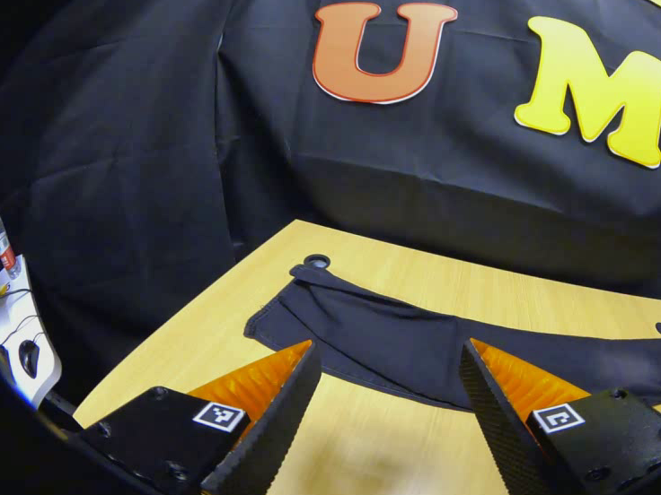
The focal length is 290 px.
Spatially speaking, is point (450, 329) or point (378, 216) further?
point (378, 216)

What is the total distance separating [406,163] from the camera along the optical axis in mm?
528

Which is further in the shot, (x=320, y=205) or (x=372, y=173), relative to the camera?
(x=320, y=205)

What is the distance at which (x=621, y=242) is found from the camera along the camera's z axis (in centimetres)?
36.8

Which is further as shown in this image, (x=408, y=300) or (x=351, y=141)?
(x=351, y=141)

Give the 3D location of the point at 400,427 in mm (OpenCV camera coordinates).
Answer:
(62, 231, 257)

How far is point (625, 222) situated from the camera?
1.141 feet

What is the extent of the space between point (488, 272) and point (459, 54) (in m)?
0.513

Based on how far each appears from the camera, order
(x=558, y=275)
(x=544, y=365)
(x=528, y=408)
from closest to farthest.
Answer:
(x=528, y=408), (x=544, y=365), (x=558, y=275)

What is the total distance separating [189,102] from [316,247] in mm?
541

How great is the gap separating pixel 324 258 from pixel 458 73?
48.4 cm

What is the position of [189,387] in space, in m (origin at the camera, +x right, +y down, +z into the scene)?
(-0.191, 0.198, 0.292)

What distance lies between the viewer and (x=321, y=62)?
1.658 ft

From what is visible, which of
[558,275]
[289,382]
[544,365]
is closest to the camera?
[289,382]

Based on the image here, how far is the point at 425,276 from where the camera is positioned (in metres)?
0.524

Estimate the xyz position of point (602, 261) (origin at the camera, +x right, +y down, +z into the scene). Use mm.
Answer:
(575, 45, 413)

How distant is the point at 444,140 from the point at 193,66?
2.158ft

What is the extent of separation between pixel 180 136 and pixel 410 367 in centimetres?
76.2

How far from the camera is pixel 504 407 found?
0.072 m

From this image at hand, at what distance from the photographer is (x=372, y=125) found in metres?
0.522

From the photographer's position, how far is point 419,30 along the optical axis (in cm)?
38.2

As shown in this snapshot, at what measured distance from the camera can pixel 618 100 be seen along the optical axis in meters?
0.248

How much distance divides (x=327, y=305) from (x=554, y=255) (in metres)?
0.485
